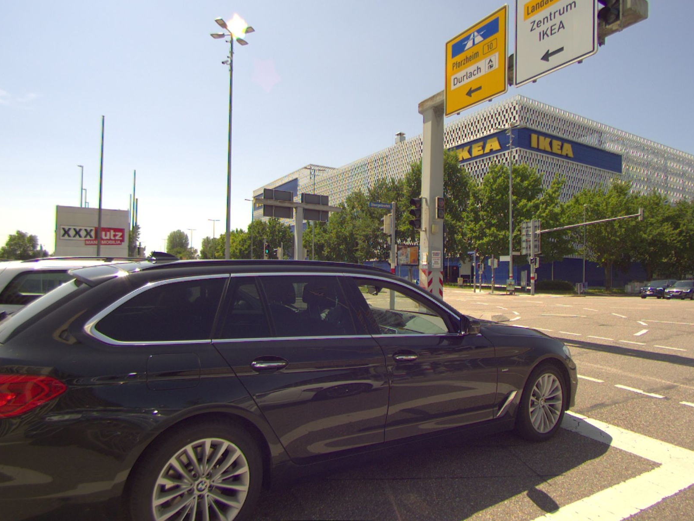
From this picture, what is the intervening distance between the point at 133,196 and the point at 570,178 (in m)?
70.4

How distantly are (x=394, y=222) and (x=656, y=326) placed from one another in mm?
58087

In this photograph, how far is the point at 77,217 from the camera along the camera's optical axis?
105 feet

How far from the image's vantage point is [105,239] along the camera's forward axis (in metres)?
32.7

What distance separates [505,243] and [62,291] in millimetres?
54379

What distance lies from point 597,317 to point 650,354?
653cm

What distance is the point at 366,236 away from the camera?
7204 centimetres

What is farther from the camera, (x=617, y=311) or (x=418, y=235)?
(x=617, y=311)

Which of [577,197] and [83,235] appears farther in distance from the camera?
[577,197]

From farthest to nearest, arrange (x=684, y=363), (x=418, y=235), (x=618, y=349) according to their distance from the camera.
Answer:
(x=418, y=235) → (x=618, y=349) → (x=684, y=363)

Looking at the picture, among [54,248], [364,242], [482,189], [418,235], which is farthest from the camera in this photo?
[364,242]

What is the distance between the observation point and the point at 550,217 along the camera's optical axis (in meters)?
49.1

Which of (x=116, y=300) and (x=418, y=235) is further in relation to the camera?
(x=418, y=235)

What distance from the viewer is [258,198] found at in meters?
26.8

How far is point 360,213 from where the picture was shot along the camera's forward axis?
80.2 meters

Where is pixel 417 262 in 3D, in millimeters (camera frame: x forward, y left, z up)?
(11602, -1890, -65)

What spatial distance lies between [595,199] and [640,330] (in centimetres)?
4831

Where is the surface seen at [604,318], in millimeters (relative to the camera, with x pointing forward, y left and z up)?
(13346, -7799, -1680)

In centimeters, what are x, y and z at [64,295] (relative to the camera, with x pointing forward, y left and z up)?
(206, 141, -17)

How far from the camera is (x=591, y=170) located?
265 ft

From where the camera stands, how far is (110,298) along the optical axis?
2134mm

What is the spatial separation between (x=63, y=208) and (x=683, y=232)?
69625 mm

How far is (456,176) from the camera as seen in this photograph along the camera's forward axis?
206 feet
